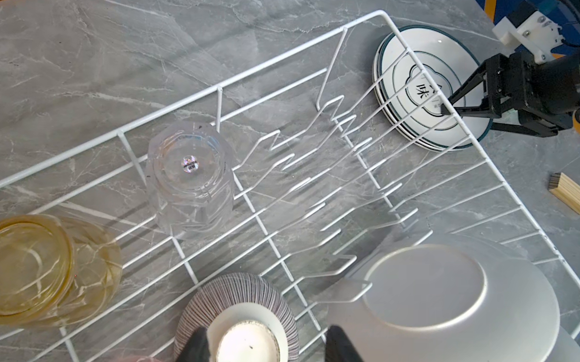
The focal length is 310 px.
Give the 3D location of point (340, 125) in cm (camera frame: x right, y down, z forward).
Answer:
(6.3, -6.9, 41.4)

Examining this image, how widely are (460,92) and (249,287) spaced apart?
0.34 meters

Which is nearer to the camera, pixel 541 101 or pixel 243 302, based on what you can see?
pixel 243 302

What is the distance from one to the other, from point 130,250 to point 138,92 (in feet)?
0.55

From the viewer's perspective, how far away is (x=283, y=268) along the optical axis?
1.137ft

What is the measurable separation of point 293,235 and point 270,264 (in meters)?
0.04

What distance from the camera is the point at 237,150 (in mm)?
367

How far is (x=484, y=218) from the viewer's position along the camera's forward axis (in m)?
0.43

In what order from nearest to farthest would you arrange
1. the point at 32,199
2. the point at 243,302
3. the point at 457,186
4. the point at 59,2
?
the point at 243,302 → the point at 32,199 → the point at 59,2 → the point at 457,186

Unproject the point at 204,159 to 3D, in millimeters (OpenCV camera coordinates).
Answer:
(-68, -16, 240)

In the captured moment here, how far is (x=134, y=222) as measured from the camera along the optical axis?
0.32m

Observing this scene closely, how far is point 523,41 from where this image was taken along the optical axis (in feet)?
1.28

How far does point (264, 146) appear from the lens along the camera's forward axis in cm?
37.8

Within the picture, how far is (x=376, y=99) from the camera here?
44.3 centimetres

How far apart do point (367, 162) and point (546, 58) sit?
22.9 cm

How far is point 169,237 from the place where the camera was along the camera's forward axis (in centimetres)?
31.6

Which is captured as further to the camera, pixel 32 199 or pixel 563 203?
pixel 563 203

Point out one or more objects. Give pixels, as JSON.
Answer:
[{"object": "clear tumbler", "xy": [190, 177]}]
